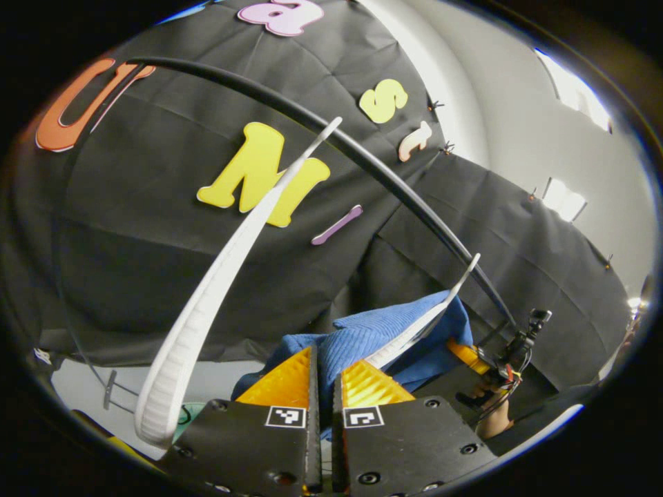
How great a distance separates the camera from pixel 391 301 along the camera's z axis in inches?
40.38

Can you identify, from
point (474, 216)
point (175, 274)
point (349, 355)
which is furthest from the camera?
point (474, 216)

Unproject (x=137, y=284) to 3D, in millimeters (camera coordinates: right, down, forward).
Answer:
(-582, 117, 462)

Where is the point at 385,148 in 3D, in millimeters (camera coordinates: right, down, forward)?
(209, -438, 750)

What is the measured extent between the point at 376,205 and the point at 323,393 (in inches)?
38.20

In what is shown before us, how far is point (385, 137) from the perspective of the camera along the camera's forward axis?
0.709 m

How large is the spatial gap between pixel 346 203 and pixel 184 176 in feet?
1.923

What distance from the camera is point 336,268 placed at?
3.482ft

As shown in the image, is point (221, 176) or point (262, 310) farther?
point (262, 310)

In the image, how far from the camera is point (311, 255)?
906 mm

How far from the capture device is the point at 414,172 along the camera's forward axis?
0.997 meters

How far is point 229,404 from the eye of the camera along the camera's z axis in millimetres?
58

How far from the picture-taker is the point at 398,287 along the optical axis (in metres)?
1.013

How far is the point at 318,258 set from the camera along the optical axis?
0.956 meters

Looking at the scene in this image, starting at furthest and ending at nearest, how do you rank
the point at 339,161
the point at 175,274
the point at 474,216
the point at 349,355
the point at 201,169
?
the point at 474,216, the point at 339,161, the point at 175,274, the point at 201,169, the point at 349,355

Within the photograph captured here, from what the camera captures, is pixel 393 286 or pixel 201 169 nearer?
pixel 201 169

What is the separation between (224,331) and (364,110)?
1130 millimetres

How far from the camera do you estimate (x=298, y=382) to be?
0.089m

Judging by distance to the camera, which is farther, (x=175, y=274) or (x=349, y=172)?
(x=349, y=172)

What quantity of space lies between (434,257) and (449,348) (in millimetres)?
702

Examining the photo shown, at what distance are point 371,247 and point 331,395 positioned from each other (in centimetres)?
105.8

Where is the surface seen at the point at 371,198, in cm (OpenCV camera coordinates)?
(17.2, -24.6, 92.3)

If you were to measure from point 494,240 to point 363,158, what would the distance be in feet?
3.229
